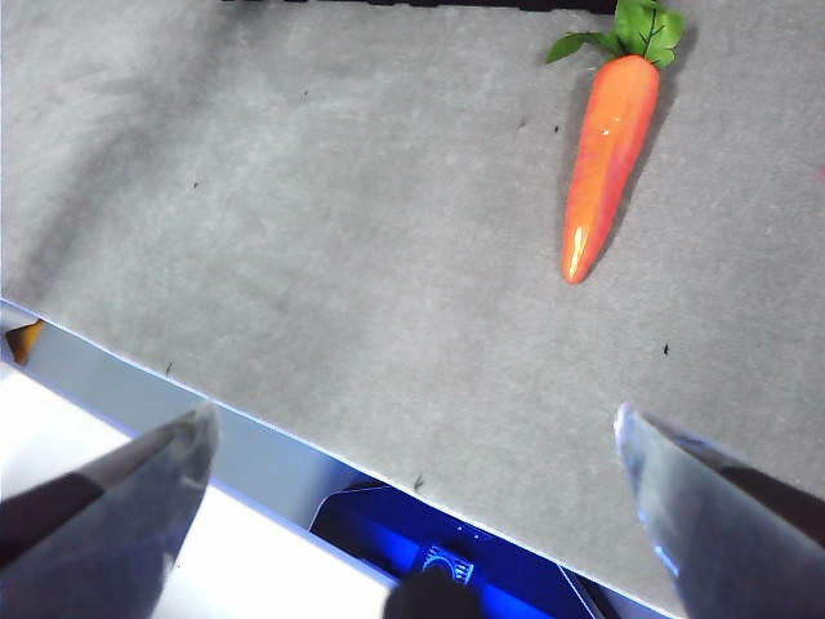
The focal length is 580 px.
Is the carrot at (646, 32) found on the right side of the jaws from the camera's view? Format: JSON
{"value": true}
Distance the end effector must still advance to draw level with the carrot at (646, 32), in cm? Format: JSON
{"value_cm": 28.1}
